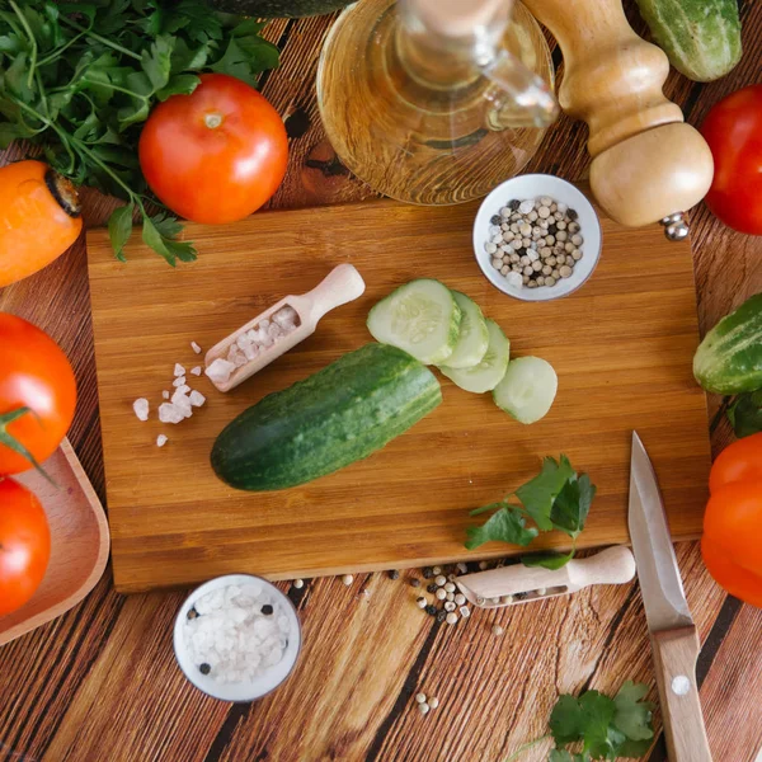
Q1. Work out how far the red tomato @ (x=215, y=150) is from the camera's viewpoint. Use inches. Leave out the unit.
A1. 23.4

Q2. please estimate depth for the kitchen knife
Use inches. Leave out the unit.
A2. 25.1

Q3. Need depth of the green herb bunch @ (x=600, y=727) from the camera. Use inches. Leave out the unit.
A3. 25.1

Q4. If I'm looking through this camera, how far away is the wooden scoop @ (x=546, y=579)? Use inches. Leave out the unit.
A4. 25.1

